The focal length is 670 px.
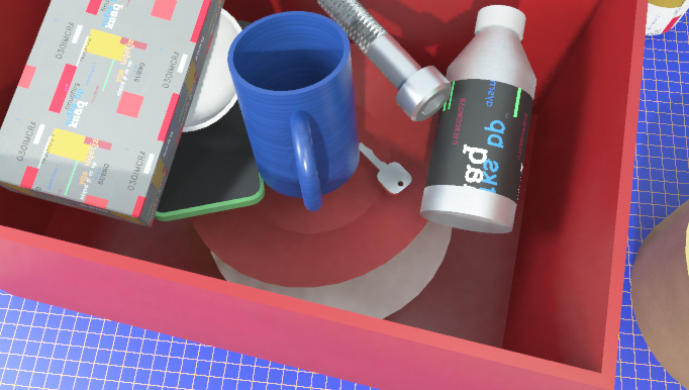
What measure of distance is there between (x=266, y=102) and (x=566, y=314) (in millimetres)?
194

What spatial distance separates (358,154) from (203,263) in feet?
0.599

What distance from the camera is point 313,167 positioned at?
33.6 centimetres

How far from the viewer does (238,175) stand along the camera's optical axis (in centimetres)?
42.0

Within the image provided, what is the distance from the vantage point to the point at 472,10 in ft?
1.554

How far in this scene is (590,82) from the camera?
420 mm

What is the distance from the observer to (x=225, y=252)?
436mm

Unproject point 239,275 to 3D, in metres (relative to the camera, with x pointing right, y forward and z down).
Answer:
(-0.079, 0.507, 0.060)

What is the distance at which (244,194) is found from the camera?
41.2cm

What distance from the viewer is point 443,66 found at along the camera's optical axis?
546 millimetres

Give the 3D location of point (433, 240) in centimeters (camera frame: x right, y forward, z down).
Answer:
(6.9, 51.8, 3.5)

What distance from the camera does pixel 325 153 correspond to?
1.241 ft

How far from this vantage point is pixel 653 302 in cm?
48.6

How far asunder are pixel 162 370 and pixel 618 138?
0.356 m

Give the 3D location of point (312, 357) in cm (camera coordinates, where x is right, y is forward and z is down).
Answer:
(-2.0, 42.3, 10.2)
